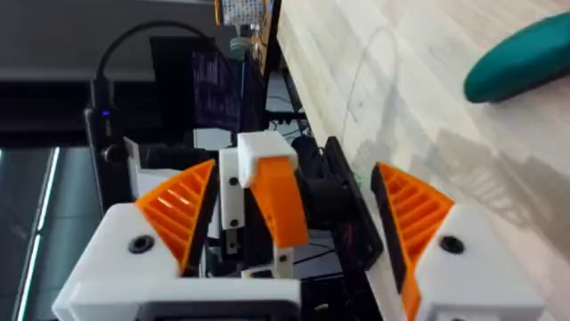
What distance is the spot at (x=35, y=180) from the camera at?
A. 715 cm
B. 339 cm
=> B. 339 cm
Which one is less deep in the scene, the dark green vegetable at (x=525, y=59) or the spot at (x=20, y=144)?
A. the spot at (x=20, y=144)
B. the dark green vegetable at (x=525, y=59)
=> B. the dark green vegetable at (x=525, y=59)
nearer the camera? the spot at (x=65, y=29) or the spot at (x=435, y=58)
A. the spot at (x=65, y=29)
B. the spot at (x=435, y=58)
=> B. the spot at (x=435, y=58)
